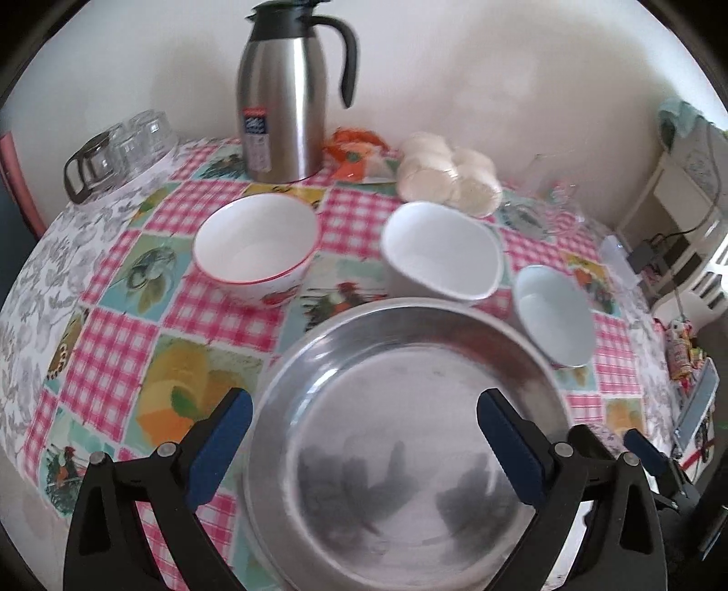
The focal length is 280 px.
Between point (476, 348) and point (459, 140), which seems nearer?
point (476, 348)

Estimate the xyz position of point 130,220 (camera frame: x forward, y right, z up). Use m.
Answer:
(0.294, -0.349, 0.138)

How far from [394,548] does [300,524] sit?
6.1cm

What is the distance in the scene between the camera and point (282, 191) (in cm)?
34.8

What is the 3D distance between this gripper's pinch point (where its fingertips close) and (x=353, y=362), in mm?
68

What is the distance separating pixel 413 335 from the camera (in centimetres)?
20.6

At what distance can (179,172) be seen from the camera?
363 millimetres

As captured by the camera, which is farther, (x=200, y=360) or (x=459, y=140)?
(x=459, y=140)

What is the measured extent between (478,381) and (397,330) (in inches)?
2.99

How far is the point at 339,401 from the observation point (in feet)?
0.601

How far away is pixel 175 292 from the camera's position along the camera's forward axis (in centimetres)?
24.5

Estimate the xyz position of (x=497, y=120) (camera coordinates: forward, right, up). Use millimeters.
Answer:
(396, 259, 368)

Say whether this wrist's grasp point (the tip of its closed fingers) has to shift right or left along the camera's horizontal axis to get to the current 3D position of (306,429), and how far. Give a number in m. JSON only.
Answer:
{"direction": "left", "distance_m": 0.037}

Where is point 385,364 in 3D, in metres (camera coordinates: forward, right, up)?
(0.202, 0.017, -0.039)

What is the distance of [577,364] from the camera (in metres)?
0.199

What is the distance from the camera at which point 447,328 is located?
20.2cm

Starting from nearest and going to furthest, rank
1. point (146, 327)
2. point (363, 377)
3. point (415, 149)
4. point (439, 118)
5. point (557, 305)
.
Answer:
point (363, 377) → point (146, 327) → point (557, 305) → point (415, 149) → point (439, 118)

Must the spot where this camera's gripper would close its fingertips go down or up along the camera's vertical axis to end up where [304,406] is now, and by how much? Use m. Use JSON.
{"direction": "down", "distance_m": 0.028}

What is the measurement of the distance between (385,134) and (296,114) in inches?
9.57

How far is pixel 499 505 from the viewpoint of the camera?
0.497 ft

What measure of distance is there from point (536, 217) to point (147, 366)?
520 mm

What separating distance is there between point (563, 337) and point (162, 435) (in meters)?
0.391

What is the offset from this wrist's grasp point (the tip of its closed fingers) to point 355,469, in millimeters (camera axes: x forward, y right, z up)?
(31, -5, -67)

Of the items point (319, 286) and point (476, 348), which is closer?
point (476, 348)

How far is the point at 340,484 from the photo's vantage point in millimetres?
156

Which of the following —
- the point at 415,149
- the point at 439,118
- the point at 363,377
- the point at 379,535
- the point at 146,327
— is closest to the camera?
the point at 379,535

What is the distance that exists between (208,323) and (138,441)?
13.3cm
